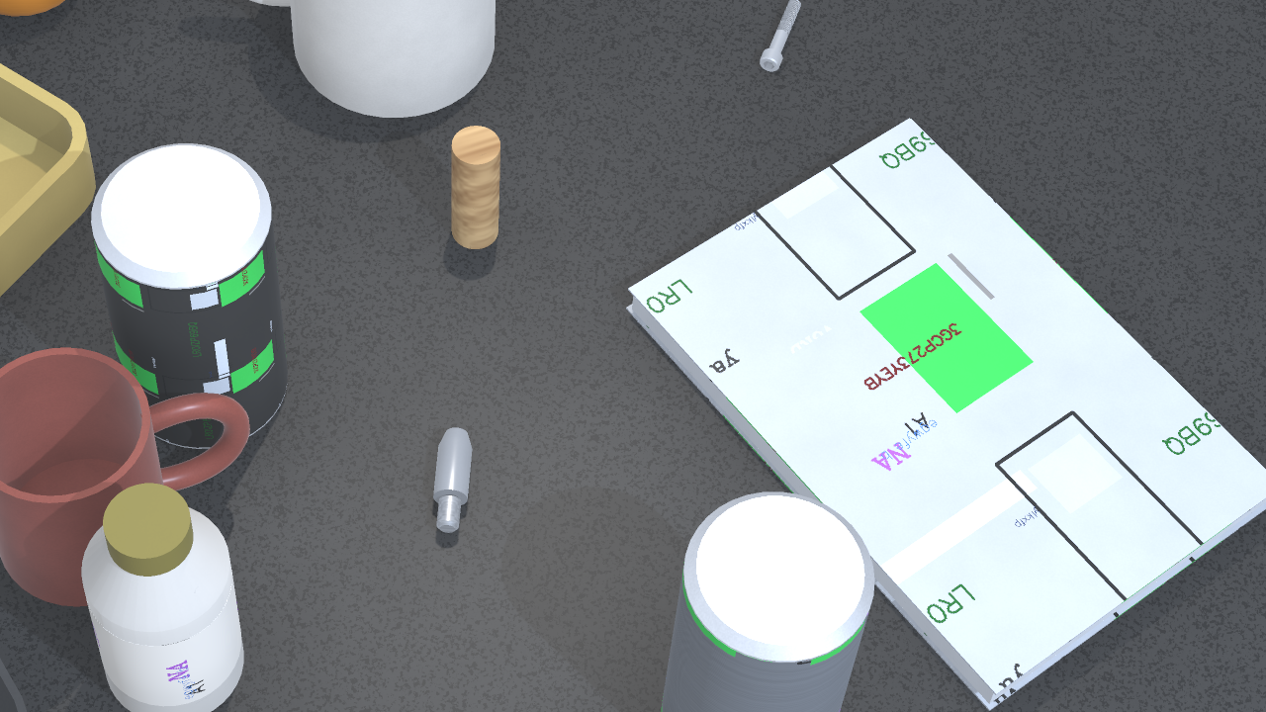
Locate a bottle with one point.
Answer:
(163,603)

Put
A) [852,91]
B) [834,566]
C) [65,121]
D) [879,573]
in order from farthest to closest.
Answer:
[852,91]
[65,121]
[879,573]
[834,566]

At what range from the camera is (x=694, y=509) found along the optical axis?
1.039m

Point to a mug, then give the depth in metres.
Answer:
(79, 446), 1.023 metres

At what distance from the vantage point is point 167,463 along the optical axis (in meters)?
1.037

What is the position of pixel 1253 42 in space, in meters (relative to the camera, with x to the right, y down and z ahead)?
(0.285, -0.144, 1.191)

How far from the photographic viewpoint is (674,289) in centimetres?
107.9

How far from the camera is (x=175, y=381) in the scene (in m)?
0.995

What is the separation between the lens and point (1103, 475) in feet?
3.418

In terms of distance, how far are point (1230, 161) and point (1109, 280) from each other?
0.297ft

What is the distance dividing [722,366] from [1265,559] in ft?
0.760

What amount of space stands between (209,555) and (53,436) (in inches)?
4.98

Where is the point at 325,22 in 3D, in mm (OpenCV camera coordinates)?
(-130, -141, 1097)

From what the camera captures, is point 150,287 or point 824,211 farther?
point 824,211

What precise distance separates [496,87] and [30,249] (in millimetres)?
217

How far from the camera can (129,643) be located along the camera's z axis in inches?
36.32

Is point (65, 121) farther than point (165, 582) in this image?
Yes

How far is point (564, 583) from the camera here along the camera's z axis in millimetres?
1018

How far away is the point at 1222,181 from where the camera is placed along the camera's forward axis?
3.760ft
